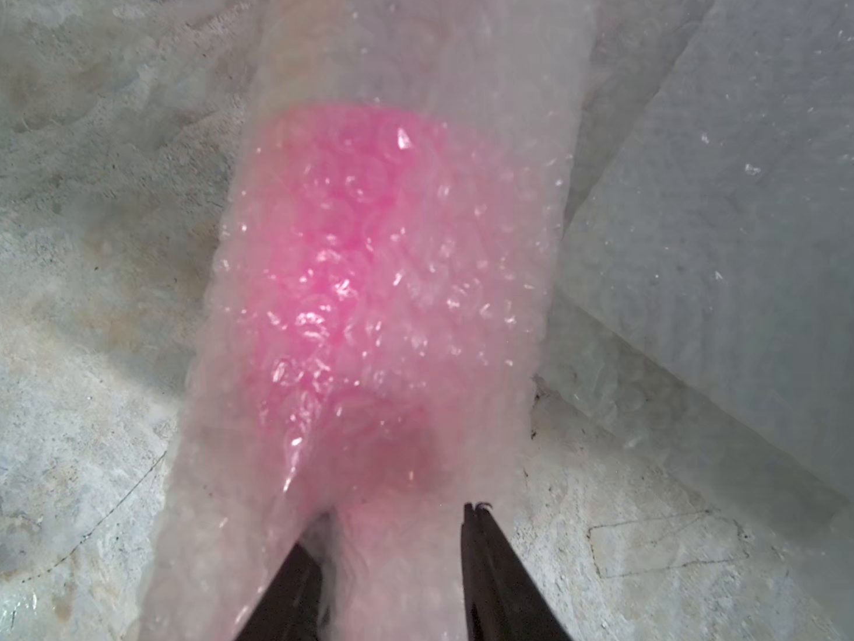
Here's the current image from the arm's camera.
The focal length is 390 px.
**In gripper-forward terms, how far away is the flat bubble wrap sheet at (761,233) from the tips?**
Close to 3.3 in.

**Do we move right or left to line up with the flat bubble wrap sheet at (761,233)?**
Right.

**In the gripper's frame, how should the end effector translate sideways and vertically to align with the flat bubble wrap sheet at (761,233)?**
It's 5.6 in to the right and 1.8 in up in the gripper's frame.

